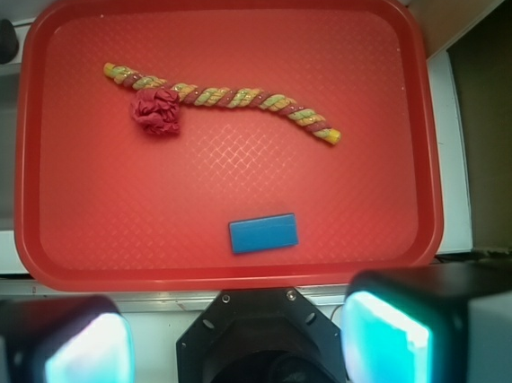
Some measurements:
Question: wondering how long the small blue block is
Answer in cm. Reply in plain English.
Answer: Roughly 6.2 centimetres.

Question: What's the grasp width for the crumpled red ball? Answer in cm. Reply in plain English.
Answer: My estimate is 4.1 centimetres.

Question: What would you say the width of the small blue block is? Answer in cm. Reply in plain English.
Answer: Approximately 2.9 centimetres.

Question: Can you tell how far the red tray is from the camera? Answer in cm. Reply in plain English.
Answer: Depth: 28.4 centimetres.

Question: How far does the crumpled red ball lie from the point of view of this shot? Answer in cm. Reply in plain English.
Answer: It's 25.8 centimetres away.

